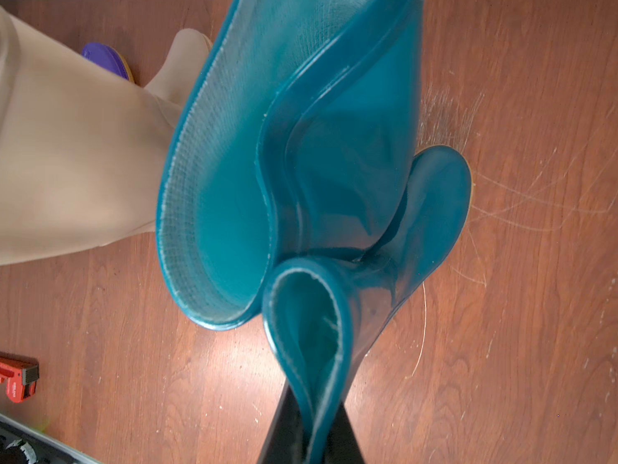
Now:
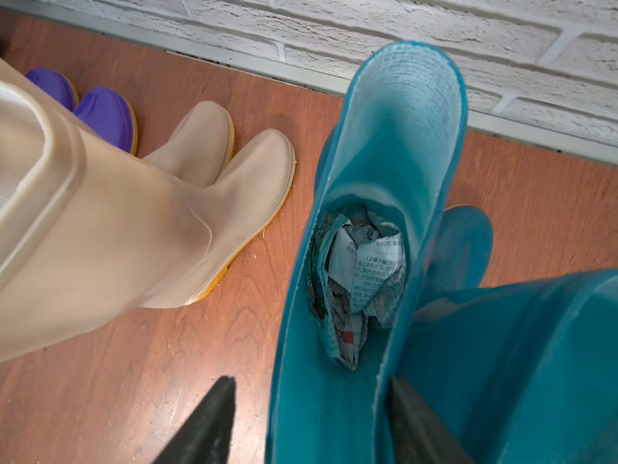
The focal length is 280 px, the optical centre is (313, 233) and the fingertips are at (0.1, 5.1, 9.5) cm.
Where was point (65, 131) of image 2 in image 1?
out of view
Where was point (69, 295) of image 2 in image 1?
[63, 192]
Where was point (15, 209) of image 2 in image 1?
out of view
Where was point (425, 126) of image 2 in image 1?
out of view
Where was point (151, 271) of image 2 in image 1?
[140, 179]
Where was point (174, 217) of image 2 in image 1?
[149, 125]
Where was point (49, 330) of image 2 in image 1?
[64, 235]
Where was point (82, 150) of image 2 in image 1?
[12, 29]
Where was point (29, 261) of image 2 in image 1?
[2, 144]
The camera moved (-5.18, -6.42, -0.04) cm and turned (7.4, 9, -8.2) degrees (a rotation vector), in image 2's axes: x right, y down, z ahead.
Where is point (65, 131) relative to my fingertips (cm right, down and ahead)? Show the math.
Same point in image 1: out of view, so can't triangulate
Depth ≈ 12.0 cm
Right of the camera ≈ -10.7 cm
Down from the camera ≈ -4.1 cm
From the fingertips = (right, down, depth) − fingertips = (-10.7, -4.1, 12.0) − (0.1, 5.1, 9.5) = (-10.8, -9.2, 2.5) cm
Is that point where the fingertips would close? no
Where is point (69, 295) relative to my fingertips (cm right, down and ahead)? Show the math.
Same point in image 1: (63, 192)
Lens distortion: small
Without the rotation = (63, 192) rotated by (-7.4, -9, 8.2) degrees = (-15, 181)
Parallax in y = 181 − 295 = -114 px
Pixels from centre = 181 − 233 = -52 px
Depth = (focal length × move down − pixels from centre × move ahead) ÷ parallax = (280 × (-6.42) − (-52) × (-0.04)) ÷ (-114) = (-1797.6 − 2.08) ÷ (-114) = -1799.68 ÷ (-114) = 15.8 cm
Right of the camera ≈ -13.8 cm
Down from the camera ≈ 3.3 cm
From the fingertips = (right, down, depth) − fingertips = (-13.8, 3.3, 15.8) − (0.1, 5.1, 9.5) = (-13.9, -1.8, 6.3) cm
Is that point where the fingertips would close? no
